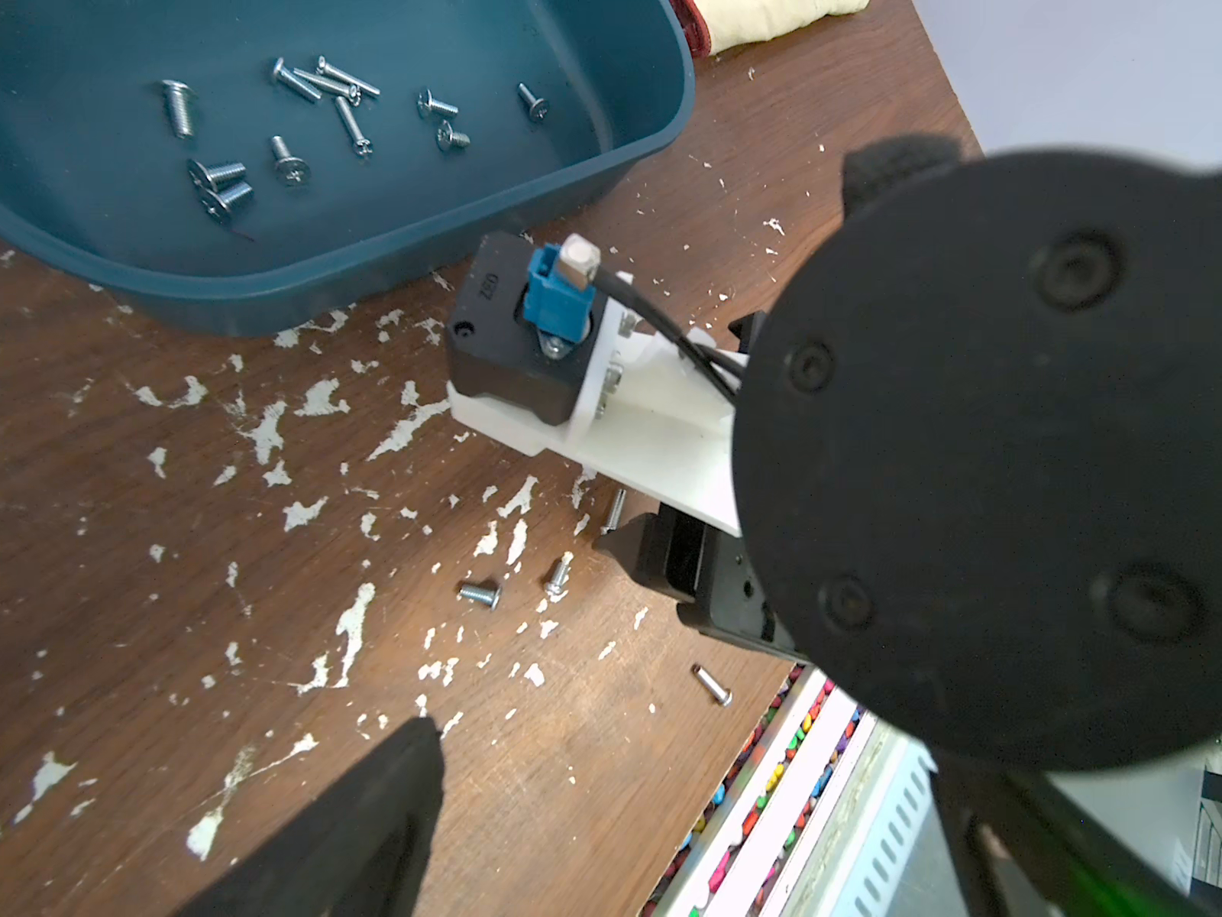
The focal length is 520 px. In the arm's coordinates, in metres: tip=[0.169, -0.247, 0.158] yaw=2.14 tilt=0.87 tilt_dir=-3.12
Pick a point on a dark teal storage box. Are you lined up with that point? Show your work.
Dark teal storage box: pixel (82, 135)
Going straight down, the gripper lands at: (499, 657)
Gap right in the picture ~ -0.150 m
Gap up in the picture ~ 0.163 m
Picture right, in the arm's axes = (cos(yaw), sin(yaw)) = (cos(2.14), sin(2.14)) = (-0.539, 0.842)
Picture up, in the arm's axes = (-sin(yaw), cos(yaw)) = (-0.842, -0.539)
Move = gap right * picture right + gap up * picture up = -0.150 * (-0.539, 0.842) + 0.163 * (-0.842, -0.539) = (-0.056, -0.214) m
Target = tip + move = (0.169, -0.247) + (-0.056, -0.214) = (0.113, -0.461) m
Length of the move = sqrt((-0.056)**2 + (-0.214)**2) = 0.221 m
Lined up (within 0.02 m)? 0.221 >= 0.02, so no
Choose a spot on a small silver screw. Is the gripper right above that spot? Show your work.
Small silver screw: pixel (179, 93)
Going straight down, the gripper lands at: (499, 657)
Gap right in the picture ~ -0.129 m
Gap up in the picture ~ 0.187 m
Picture right, in the arm's axes = (cos(yaw), sin(yaw)) = (cos(2.14), sin(2.14)) = (-0.539, 0.842)
Picture up, in the arm's axes = (-sin(yaw), cos(yaw)) = (-0.842, -0.539)
Move = gap right * picture right + gap up * picture up = -0.129 * (-0.539, 0.842) + 0.187 * (-0.842, -0.539) = (-0.088, -0.209) m
Target = tip + move = (0.169, -0.247) + (-0.088, -0.209) = (0.081, -0.456) m
Length of the move = sqrt((-0.088)**2 + (-0.209)**2) = 0.227 m
Lined up (within 0.02 m)? 0.227 >= 0.02, so no
